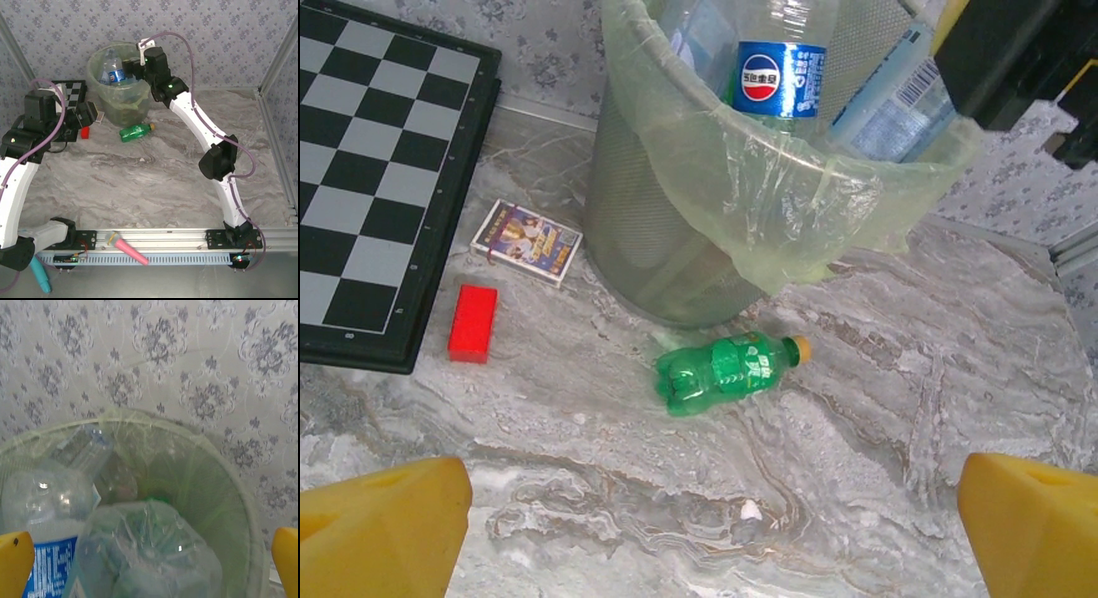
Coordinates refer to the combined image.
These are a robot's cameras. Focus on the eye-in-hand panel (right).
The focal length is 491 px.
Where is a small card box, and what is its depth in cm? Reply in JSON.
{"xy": [526, 242], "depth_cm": 46.9}
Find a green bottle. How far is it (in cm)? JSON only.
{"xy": [724, 370], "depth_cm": 44.3}
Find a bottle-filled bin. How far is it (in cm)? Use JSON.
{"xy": [637, 212], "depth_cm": 37.4}
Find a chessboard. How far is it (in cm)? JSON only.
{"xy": [375, 162], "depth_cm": 42.4}
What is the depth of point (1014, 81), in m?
0.21
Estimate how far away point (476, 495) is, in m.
0.38
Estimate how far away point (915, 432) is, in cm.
56.1
